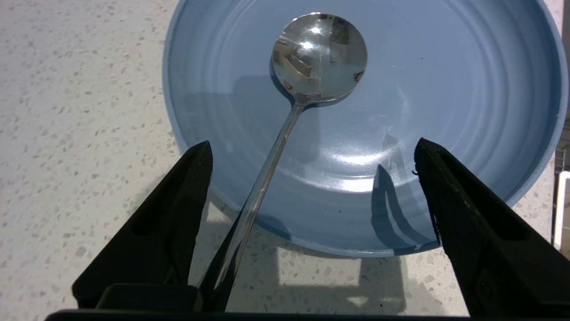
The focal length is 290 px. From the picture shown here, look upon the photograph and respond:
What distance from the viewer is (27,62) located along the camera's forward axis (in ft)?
0.58

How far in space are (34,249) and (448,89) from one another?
23.3cm

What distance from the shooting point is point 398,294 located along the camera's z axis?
0.14 metres

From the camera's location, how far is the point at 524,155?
13.5 centimetres

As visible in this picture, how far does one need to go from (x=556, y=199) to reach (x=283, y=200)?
0.14m

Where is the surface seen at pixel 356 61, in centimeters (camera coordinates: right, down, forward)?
(3.7, -5.4, 14.9)

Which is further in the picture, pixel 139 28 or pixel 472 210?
pixel 139 28

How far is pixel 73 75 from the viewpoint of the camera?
0.575 feet

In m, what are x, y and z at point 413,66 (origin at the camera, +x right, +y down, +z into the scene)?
(0.072, -0.056, 0.161)

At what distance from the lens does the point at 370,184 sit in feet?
0.48

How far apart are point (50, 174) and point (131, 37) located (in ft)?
0.31

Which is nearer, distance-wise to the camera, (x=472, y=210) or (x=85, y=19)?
(x=472, y=210)

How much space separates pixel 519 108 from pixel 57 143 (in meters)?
0.25

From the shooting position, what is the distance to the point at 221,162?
0.14m

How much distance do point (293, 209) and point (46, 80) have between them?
16.9 cm

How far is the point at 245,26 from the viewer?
167 mm

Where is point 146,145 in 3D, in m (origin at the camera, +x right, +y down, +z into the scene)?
(-0.079, -0.012, 0.165)

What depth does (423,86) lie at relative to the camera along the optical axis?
0.520ft

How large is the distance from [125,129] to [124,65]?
43 mm

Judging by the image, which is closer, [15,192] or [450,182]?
[450,182]

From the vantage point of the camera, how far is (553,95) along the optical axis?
0.449 ft
